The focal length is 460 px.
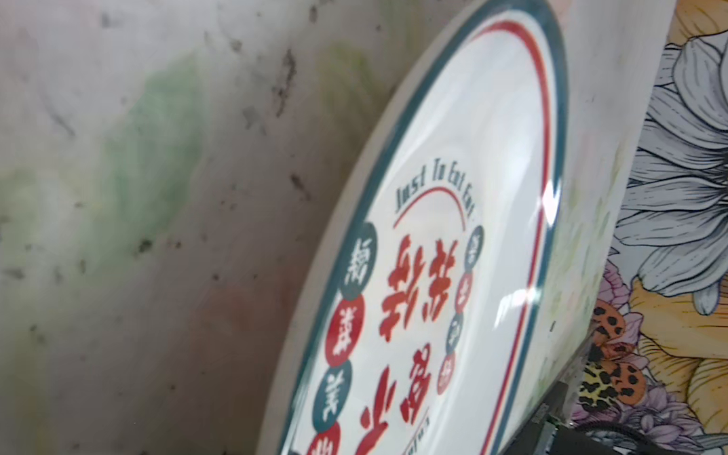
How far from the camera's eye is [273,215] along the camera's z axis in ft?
0.322

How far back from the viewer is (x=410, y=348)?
15.9 cm

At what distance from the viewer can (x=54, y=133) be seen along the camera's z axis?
0.182ft

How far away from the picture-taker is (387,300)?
136 millimetres

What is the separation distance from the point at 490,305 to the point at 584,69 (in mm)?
171

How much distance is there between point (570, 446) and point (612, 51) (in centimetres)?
30.8

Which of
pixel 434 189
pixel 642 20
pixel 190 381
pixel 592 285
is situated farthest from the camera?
pixel 592 285

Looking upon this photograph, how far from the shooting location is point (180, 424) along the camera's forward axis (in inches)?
3.45

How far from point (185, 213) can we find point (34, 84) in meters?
0.032

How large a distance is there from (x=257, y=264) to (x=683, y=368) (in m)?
0.763

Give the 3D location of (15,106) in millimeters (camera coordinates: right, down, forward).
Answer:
(-45, -15, 51)

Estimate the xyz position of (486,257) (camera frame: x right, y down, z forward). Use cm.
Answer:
(4.6, 1.1, 19.8)

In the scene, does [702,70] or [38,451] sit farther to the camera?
[702,70]

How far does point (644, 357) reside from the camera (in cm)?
72.7

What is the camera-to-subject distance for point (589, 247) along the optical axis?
0.512m

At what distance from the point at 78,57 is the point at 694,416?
0.830 metres

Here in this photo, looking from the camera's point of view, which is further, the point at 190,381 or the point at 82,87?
the point at 190,381

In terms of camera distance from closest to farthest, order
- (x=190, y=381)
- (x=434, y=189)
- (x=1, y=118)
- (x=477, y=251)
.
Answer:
(x=1, y=118) → (x=190, y=381) → (x=434, y=189) → (x=477, y=251)

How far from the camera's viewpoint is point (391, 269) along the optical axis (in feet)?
0.436

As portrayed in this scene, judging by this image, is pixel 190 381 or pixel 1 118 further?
pixel 190 381

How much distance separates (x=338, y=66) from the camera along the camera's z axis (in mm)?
107

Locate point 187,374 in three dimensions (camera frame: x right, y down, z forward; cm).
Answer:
(-3.6, 2.8, 8.6)

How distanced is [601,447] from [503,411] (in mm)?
248
